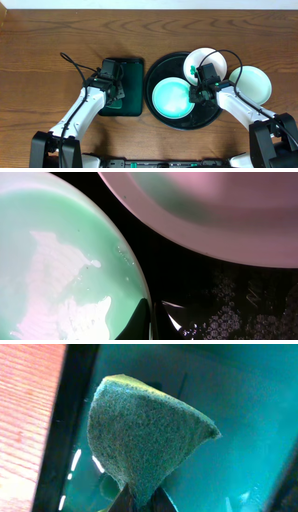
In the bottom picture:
**Question:** Can you tell how far the point at [158, 370] is from the camera? Answer in centimetres.
**Answer:** Approximately 13.5 cm.

**Question:** Estimate depth: the green sponge located at [146, 440]. Answer in centimetres.
**Answer:** Approximately 8.0 cm.

**Question:** How far does the camera sit from the point at [182, 346]? Answer in centimetres.
**Answer:** Approximately 13.2 cm.

